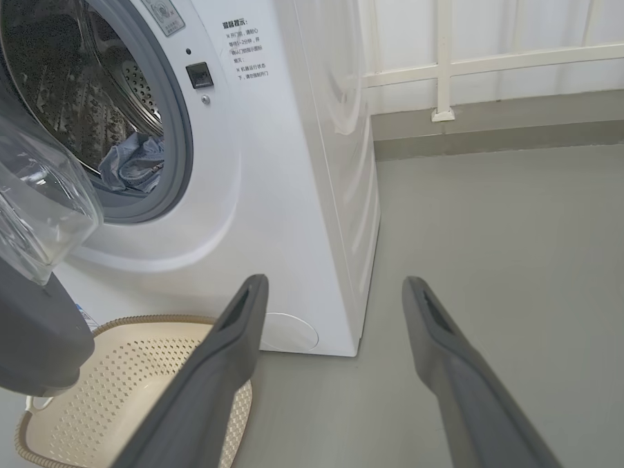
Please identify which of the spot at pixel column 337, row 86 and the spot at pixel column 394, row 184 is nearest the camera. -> The spot at pixel column 337, row 86.
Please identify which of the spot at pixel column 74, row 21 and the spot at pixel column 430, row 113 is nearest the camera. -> The spot at pixel column 74, row 21.
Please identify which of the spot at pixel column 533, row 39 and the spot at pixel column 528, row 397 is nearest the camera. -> The spot at pixel column 528, row 397.
